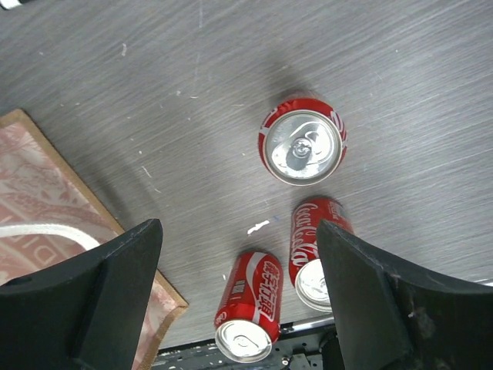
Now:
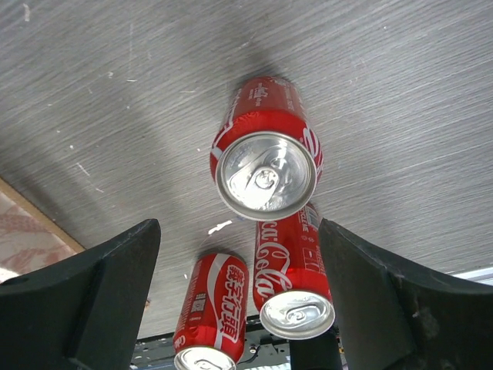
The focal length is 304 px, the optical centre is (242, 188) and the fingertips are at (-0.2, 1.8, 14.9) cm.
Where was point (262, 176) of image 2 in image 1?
[299, 146]
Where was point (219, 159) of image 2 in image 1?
[266, 134]
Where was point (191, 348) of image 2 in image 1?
[231, 321]
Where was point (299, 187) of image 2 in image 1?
[328, 158]
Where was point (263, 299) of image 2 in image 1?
[298, 268]
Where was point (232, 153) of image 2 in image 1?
[276, 129]
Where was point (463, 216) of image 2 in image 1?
[487, 219]
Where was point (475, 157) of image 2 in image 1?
[490, 160]
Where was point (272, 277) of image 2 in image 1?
[306, 248]
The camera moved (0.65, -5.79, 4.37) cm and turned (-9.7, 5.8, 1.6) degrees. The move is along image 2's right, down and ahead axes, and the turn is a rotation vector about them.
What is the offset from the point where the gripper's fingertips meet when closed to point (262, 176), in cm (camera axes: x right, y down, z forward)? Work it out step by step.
Same point in image 1: (299, 146)
Lens distortion: small
Without the rotation = (299, 146) rotated by (9.7, -5.8, -1.6) degrees = (267, 91)
Parallax in y = 91 - 176 = -85 px
Pixels from centre = 91 - 188 = -97 px
Depth = (focal length · move down - pixels from centre · move ahead) / parallax = (304 · (-5.79) - (-97) · 4.37) / (-85) = (-1760.16 - (-423.89)) / (-85) = -1336.27 / (-85) = 15.7 cm
Right of the camera = (x - centre x) · depth / focal length = (262 - 242) · 15.7 / 304 = 1.0 cm
Down from the camera = (y - centre y) · depth / focal length = (176 - 188) · 15.7 / 304 = -0.6 cm
Offset = (right, down, depth) - fingertips = (1.0, -0.6, 15.7) - (-0.2, 1.8, 14.9) = (1.2, -2.4, 0.8) cm
Would the fingertips close on that exact spot? no
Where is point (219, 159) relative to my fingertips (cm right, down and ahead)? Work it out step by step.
Same point in image 1: (266, 134)
Lens distortion: small
Without the rotation = (266, 134) rotated by (9.7, -5.8, -1.6) degrees = (233, 79)
Parallax in y = 79 - 159 = -80 px
Pixels from centre = 79 - 188 = -109 px
Depth = (focal length · move down - pixels from centre · move ahead) / parallax = (304 · (-5.79) - (-109) · 4.37) / (-80) = (-1760.16 - (-476.33)) / (-80) = -1283.83 / (-80) = 16.0 cm
Right of the camera = (x - centre x) · depth / focal length = (219 - 242) · 16.0 / 304 = -1.2 cm
Down from the camera = (y - centre y) · depth / focal length = (159 - 188) · 16.0 / 304 = -1.5 cm
Offset = (right, down, depth) - fingertips = (-1.2, -1.5, 16.0) - (-0.2, 1.8, 14.9) = (-1.0, -3.3, 1.1) cm
Would the fingertips close on that exact spot? no
